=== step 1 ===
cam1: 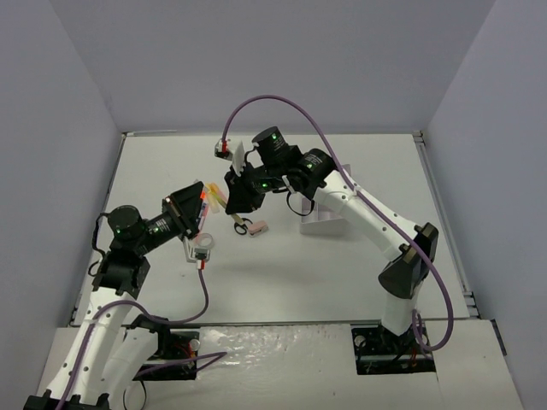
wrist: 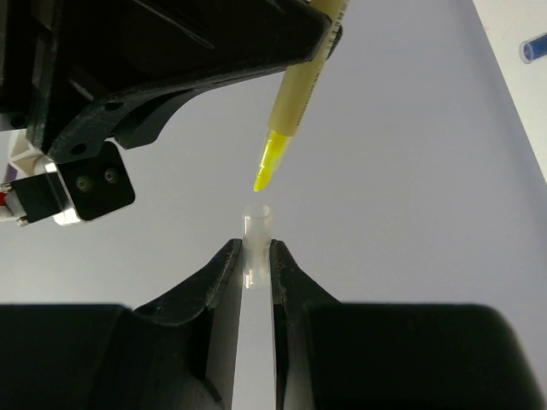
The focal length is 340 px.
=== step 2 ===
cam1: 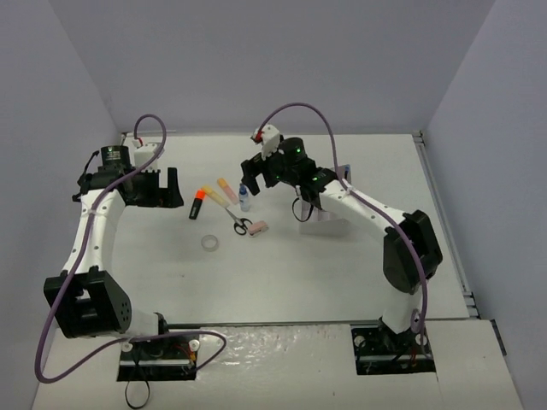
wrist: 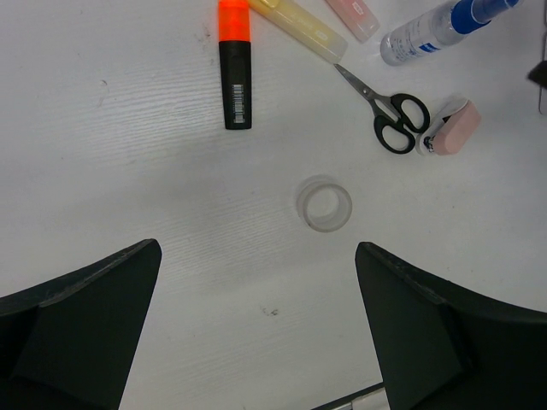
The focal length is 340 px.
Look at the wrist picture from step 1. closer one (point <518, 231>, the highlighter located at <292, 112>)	the highlighter located at <292, 112>
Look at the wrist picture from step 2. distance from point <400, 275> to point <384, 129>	268 millimeters
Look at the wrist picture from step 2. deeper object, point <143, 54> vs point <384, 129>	point <384, 129>
